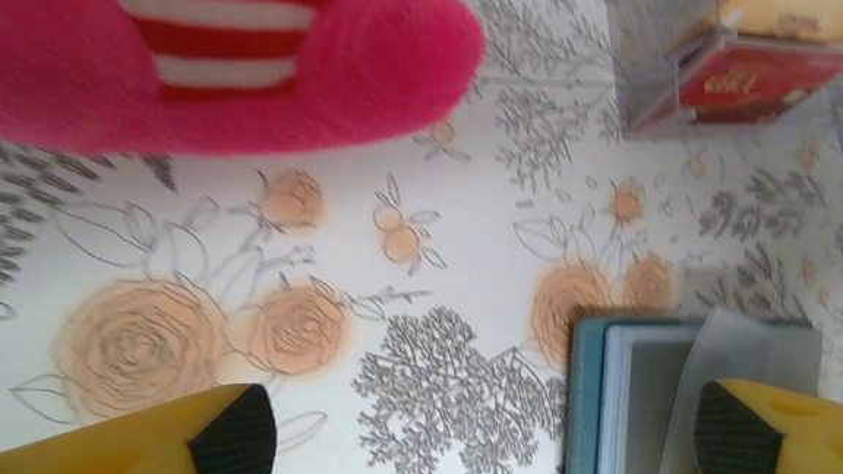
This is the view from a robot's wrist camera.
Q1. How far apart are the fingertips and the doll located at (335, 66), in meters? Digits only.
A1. 0.077

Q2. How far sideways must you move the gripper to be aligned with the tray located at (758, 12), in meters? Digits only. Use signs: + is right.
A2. 0.105

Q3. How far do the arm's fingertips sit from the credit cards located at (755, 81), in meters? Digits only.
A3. 0.198

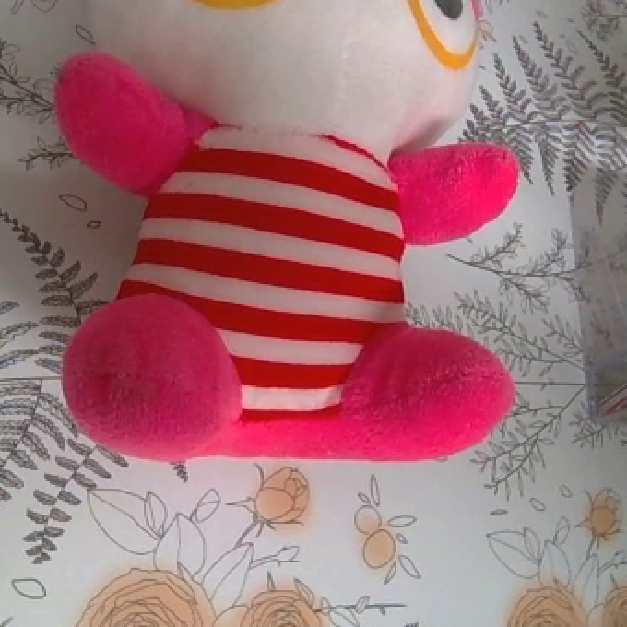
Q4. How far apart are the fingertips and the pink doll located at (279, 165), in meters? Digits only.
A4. 0.101

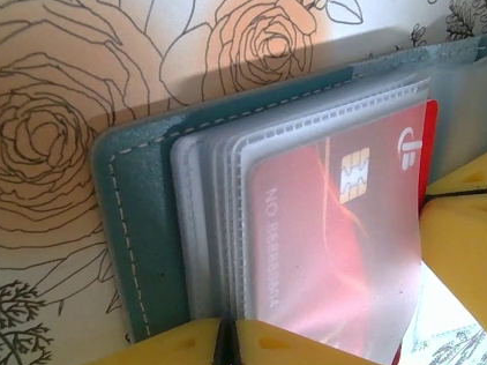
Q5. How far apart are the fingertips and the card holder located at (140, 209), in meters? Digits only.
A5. 0.036

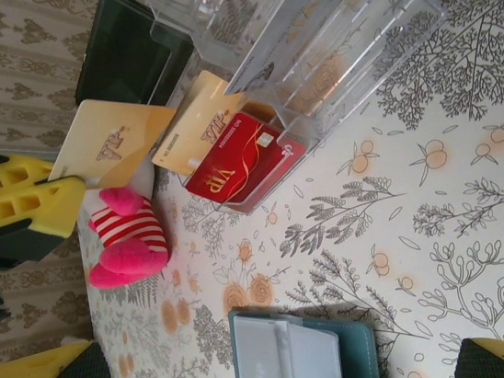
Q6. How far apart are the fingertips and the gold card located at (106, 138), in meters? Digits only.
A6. 0.170

